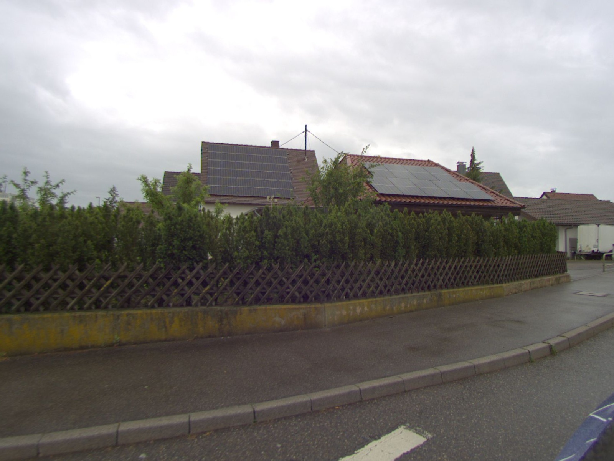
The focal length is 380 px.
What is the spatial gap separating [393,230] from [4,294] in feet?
19.1

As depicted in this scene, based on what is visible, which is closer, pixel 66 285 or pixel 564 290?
pixel 66 285

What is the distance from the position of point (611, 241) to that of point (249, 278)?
30.4m

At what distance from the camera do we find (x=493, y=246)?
884 centimetres

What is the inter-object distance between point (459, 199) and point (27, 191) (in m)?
14.4

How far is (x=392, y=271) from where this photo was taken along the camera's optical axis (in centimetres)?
647

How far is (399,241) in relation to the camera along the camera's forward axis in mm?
7050

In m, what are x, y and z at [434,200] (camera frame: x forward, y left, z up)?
(14.77, -4.90, 1.10)

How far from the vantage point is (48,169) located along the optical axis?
347 inches

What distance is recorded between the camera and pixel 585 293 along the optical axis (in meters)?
8.85

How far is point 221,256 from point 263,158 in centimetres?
2529

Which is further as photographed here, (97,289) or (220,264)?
(220,264)

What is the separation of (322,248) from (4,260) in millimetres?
4182

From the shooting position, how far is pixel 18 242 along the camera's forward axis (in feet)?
14.9

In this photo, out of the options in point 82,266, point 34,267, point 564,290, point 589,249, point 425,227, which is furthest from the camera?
point 589,249

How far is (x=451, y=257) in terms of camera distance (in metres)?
7.89

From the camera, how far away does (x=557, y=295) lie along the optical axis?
28.4 ft

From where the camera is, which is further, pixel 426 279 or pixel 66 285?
pixel 426 279

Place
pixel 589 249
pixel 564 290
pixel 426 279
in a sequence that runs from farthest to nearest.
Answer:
pixel 589 249, pixel 564 290, pixel 426 279

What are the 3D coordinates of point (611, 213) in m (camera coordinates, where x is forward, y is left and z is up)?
(31.35, -24.46, 1.37)

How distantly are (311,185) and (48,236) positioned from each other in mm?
6581

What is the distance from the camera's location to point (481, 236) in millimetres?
8665

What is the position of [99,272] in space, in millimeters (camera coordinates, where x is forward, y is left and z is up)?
(4715, 2601, -502)
